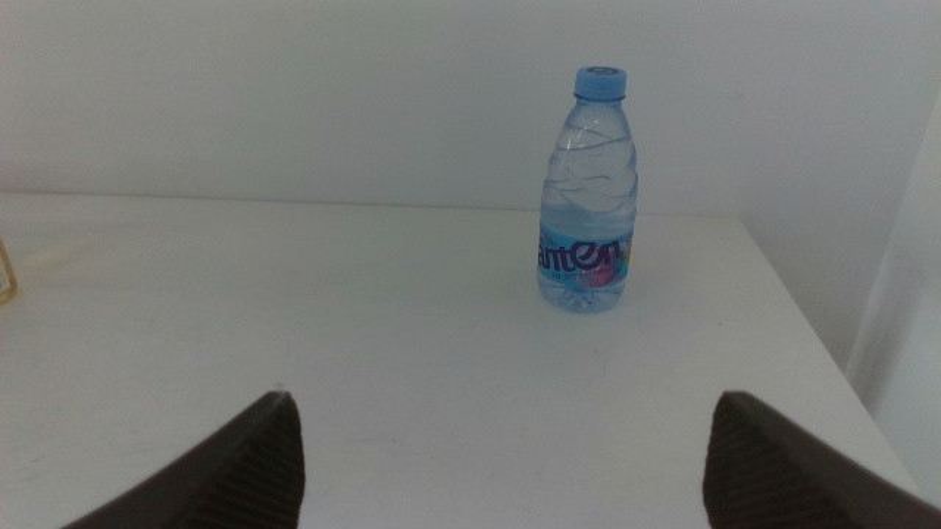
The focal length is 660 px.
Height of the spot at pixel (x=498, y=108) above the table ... 9.6cm
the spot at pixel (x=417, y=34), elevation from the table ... 15.7cm
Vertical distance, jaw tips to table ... 17.2cm
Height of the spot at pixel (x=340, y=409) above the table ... 0.0cm
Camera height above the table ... 25.6cm
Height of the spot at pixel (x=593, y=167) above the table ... 11.0cm
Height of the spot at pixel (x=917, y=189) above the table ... 4.7cm
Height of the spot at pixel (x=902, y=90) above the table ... 12.7cm
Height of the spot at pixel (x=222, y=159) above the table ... 3.2cm
